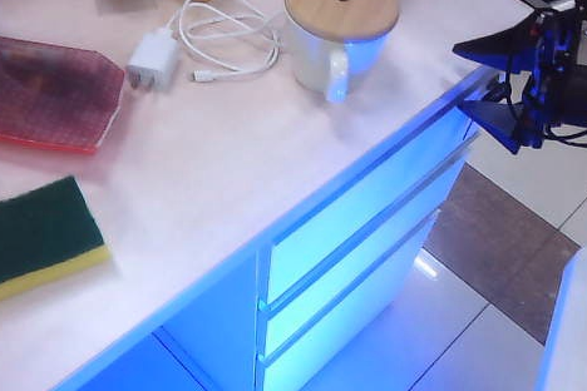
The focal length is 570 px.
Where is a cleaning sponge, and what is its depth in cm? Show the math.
Location: (16, 239)
Endpoints: (6, 199), (36, 286)
Apparent size = √((36 - 6)² + (286 - 199)²) = 92 px
Real size ≈ 7.0 cm
Distance = focal length × real size / apparent size = 570 × 7.0 / 92 = 43.4 cm
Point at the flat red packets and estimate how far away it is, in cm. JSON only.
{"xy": [13, 87], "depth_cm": 48.0}
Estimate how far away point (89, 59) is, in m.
0.500
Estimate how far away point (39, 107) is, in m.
0.476
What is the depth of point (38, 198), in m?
0.430
